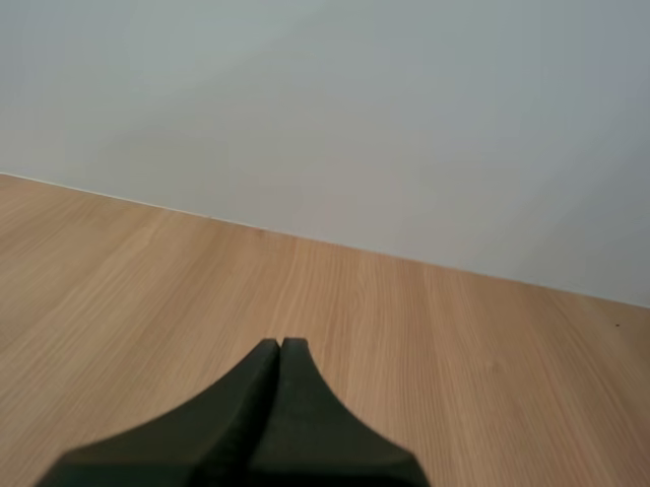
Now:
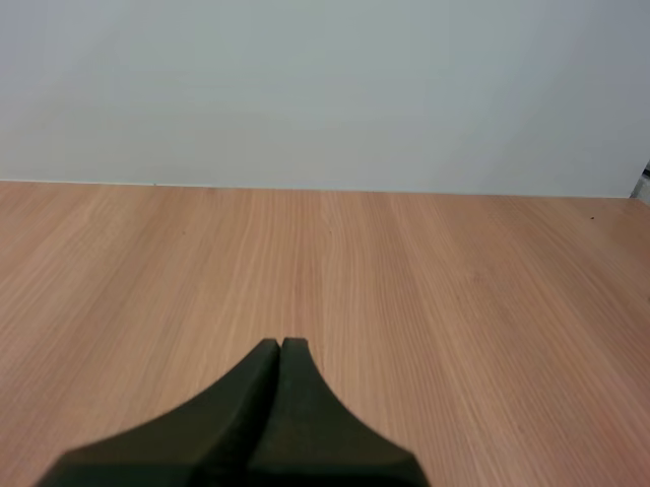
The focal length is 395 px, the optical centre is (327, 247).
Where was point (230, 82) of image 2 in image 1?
[298, 143]
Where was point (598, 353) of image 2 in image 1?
[605, 472]
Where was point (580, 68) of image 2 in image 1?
[625, 184]
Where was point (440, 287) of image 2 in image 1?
[459, 372]
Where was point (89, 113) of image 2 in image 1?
[168, 147]
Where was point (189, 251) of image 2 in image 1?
[234, 291]
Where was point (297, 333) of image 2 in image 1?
hidden
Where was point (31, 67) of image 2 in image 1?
[130, 103]
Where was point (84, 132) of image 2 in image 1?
[160, 162]
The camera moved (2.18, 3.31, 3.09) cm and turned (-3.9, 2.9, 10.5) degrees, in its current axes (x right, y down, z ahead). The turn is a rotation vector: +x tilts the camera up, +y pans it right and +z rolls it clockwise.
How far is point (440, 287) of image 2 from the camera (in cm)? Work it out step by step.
In image 1: (459, 372)
Lens distortion: small
Corrected for the turn = (459, 372) rotated by (3.9, -2.9, -10.5) degrees = (453, 318)
Shift in y = 318 − 287 = 31 px
Pixels from centre = 318 − 247 = 71 px
Depth = (focal length × move down − pixels from centre × move ahead) ÷ shift = (395 × 3.31 − 71 × 3.09) ÷ 31 = (1307.45 − 219.39) ÷ 31 = 1088.06 ÷ 31 = 35.1 cm
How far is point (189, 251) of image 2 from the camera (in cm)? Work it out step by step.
In image 1: (234, 291)
Lens distortion: small
Corrected for the turn = (234, 291) rotated by (3.9, -2.9, -10.5) degrees = (221, 283)
Shift in x = 221 − 189 = 32 px
Pixels from centre = 221 − 327 = -106 px
Depth = (focal length × move right − pixels from centre × move ahead) ÷ shift = (395 × 2.18 − (-106) × 3.09) ÷ 32 = (861.1 − (-327.54)) ÷ 32 = 1188.64 ÷ 32 = 37.1 cm
